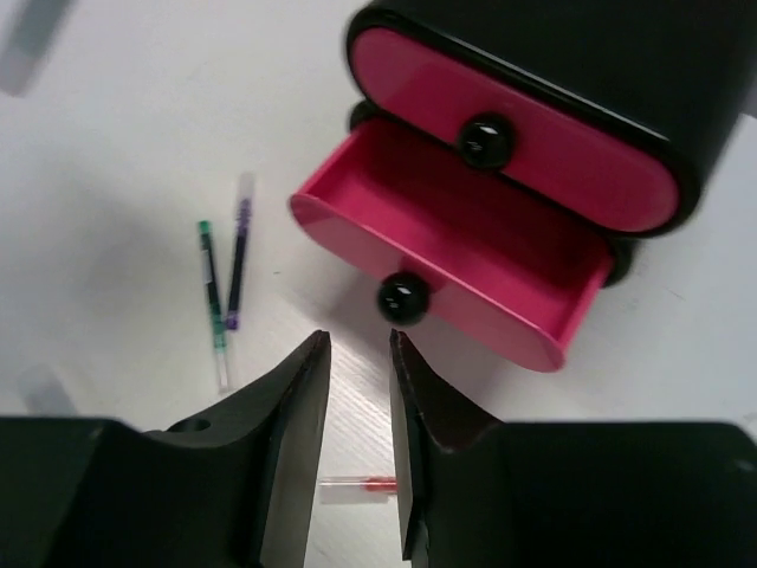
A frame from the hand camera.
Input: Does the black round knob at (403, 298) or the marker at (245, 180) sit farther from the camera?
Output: the marker
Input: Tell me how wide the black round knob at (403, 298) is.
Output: 2.7 centimeters
